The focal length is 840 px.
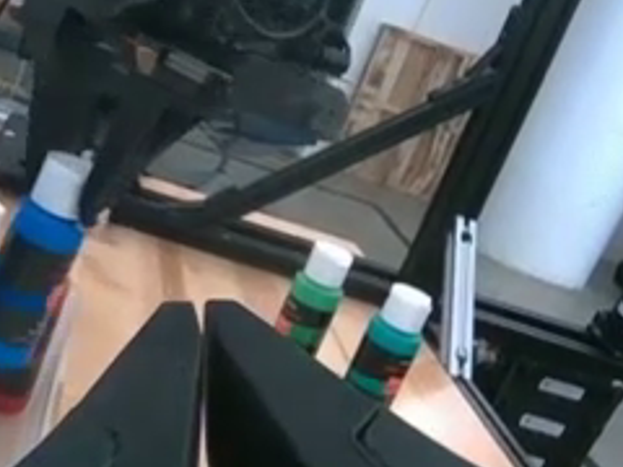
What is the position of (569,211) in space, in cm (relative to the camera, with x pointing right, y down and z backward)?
(107.1, -10.3, -389.7)

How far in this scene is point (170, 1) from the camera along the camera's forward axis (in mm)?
310

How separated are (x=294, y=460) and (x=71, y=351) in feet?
1.533

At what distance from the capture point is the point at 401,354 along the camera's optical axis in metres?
0.554

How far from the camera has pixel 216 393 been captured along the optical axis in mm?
90

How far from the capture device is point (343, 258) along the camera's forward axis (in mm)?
579

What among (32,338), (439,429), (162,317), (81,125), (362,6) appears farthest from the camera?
(362,6)

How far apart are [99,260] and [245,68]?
0.386 metres

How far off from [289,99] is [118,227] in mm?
468

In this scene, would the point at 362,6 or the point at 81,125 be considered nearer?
the point at 81,125

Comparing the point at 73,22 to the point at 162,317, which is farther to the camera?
the point at 73,22

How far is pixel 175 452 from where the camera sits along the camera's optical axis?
6.5cm

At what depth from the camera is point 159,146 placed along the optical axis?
358mm

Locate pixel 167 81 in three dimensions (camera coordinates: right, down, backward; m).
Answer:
(-0.057, -0.060, -0.325)

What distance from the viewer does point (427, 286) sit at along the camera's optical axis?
82.0 centimetres

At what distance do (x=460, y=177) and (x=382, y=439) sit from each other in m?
0.749

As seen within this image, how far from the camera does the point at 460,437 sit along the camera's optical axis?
0.634m

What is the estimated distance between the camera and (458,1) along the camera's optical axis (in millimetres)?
4425

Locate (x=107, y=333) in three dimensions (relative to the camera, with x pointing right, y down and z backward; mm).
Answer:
(-137, 67, -553)

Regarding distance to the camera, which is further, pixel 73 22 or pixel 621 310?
pixel 621 310

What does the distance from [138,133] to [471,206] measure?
1.697 ft

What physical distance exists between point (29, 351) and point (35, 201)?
0.084 meters

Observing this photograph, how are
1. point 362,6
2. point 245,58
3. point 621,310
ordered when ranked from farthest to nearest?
point 362,6 → point 621,310 → point 245,58
